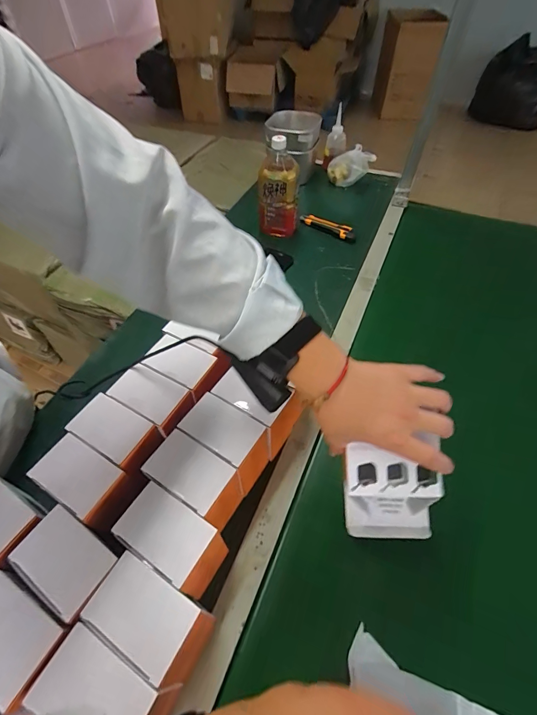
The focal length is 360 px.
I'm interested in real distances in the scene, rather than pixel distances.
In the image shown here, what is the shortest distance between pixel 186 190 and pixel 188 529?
33.8 cm

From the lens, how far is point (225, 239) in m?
0.320

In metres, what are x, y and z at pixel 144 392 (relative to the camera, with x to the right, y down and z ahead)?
(-0.171, 0.047, 0.493)

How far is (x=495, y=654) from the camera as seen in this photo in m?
0.466

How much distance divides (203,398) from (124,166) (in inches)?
11.82

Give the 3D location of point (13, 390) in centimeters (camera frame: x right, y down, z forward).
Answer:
(-36.3, 4.6, 50.5)

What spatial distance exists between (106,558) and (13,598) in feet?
0.290

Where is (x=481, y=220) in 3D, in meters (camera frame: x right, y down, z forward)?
(0.543, -0.352, 0.927)

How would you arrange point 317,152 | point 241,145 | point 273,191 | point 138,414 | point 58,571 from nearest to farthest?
point 58,571 → point 138,414 → point 273,191 → point 317,152 → point 241,145

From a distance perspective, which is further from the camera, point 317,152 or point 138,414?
point 317,152

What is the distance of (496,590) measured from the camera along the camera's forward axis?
0.498 metres

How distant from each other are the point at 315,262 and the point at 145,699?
0.763 meters

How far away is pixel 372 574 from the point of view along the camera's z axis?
527 millimetres

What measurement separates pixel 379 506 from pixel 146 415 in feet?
1.035

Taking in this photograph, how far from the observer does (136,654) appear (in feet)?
1.085

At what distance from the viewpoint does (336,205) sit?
3.446ft

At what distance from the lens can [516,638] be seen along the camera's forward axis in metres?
0.467

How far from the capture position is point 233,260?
318 millimetres

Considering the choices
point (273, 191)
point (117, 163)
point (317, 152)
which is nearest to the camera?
point (117, 163)

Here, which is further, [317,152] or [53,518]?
[317,152]

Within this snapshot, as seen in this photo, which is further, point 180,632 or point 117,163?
point 180,632

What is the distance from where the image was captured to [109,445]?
1.476ft

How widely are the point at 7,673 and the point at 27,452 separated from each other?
0.857ft
